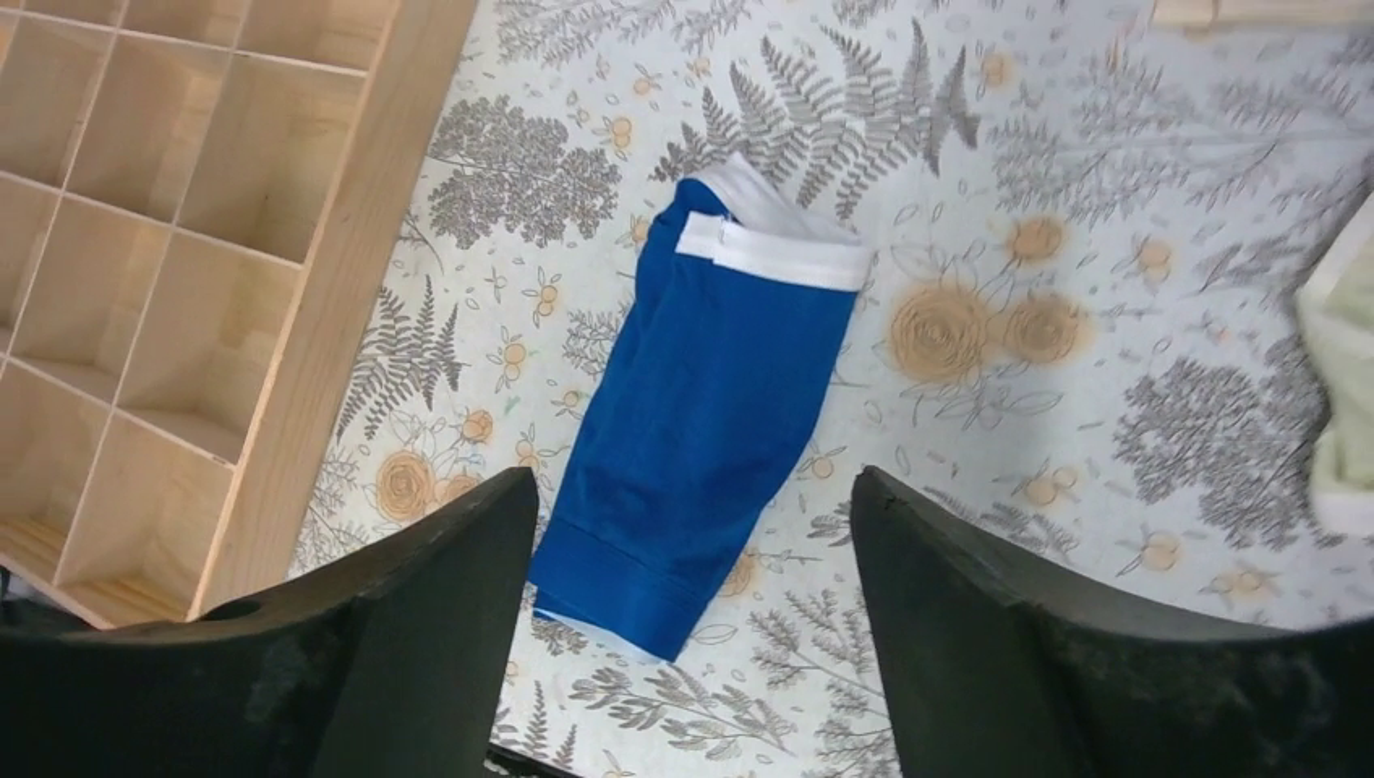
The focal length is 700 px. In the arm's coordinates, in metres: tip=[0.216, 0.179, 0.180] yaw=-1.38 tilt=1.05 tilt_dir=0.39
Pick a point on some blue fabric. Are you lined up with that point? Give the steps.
Blue fabric: pixel (704, 409)
Spot straight below the gripper: (824, 490)
Error right in the picture ≈ -0.048 m
Error up in the picture ≈ 0.037 m
Picture right, in the arm's axes = (cos(yaw), sin(yaw)) = (cos(-1.38), sin(-1.38)) = (0.190, -0.982)
Picture up, in the arm's axes = (-sin(yaw), cos(yaw)) = (0.982, 0.190)
Move = error right * picture right + error up * picture up = -0.048 * (0.190, -0.982) + 0.037 * (0.982, 0.190) = (0.027, 0.054) m
Target = tip + move = (0.216, 0.179) + (0.027, 0.054) = (0.243, 0.233) m
Distance to move = sqrt(0.027^2 + 0.054^2) = 0.060 m
Lined up (within 0.02 m)? 0.060 >= 0.02, so no
